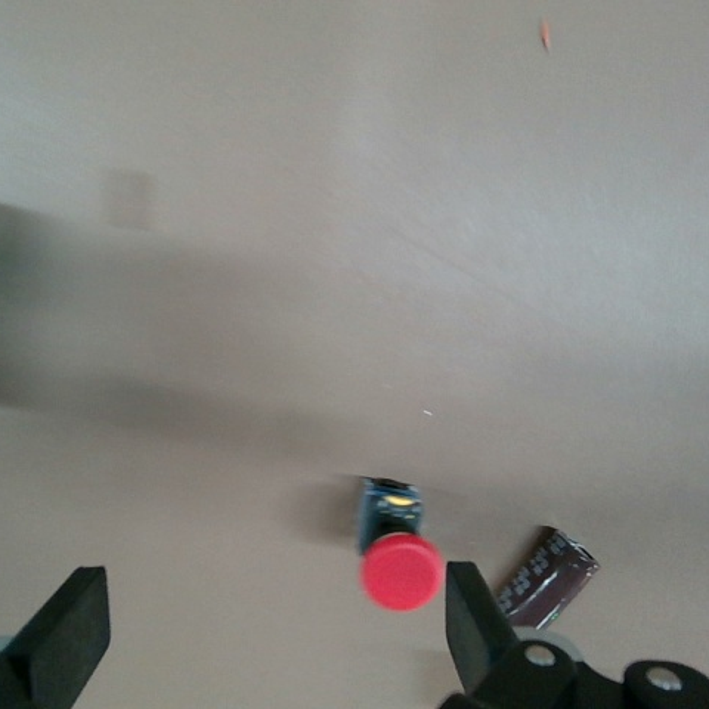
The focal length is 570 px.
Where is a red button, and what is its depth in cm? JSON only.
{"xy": [402, 567], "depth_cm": 26.1}
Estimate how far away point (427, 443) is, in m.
0.331
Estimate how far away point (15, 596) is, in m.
0.344
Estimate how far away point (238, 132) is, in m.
0.296
